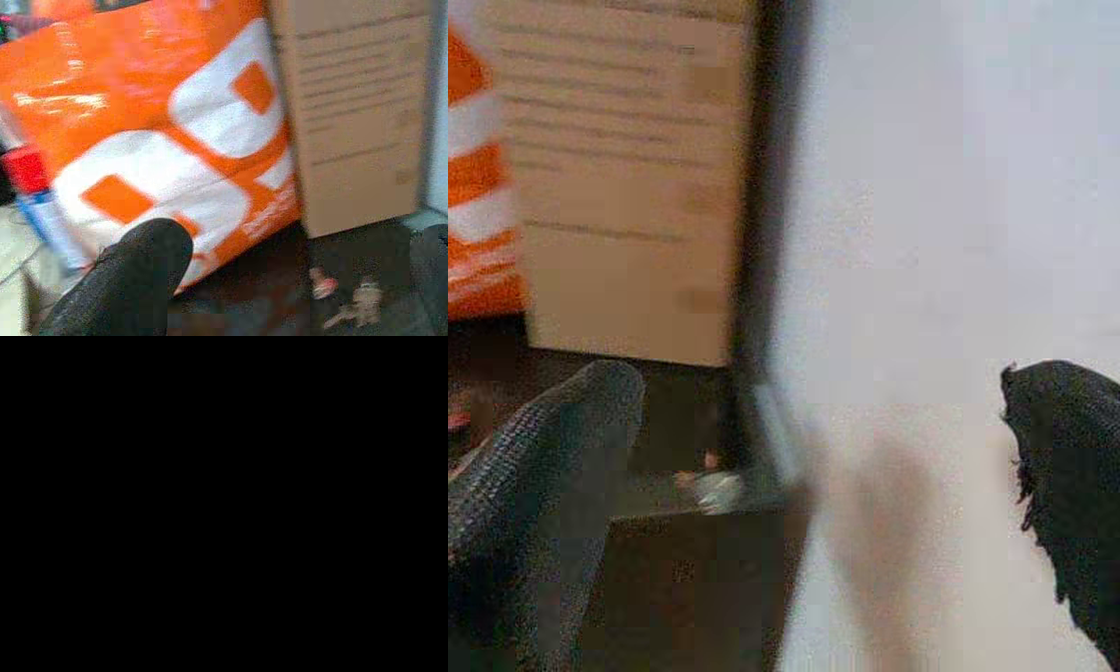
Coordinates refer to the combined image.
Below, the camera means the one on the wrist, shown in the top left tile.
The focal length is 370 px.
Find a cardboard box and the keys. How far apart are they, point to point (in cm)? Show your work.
Cardboard box: at (357, 108), depth ≈ 43.7 cm
Keys: at (351, 306), depth ≈ 41.2 cm
Offset across the image ≈ 22.9 cm
Depth offset = 43.7 − 41.2 = 2.5 cm
Total distance = √(offset across the image² + depth offset²) = √(22.9² + 2.5²) = 23.0 cm
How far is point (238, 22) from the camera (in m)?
0.382
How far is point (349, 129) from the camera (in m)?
0.449
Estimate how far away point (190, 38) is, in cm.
35.9
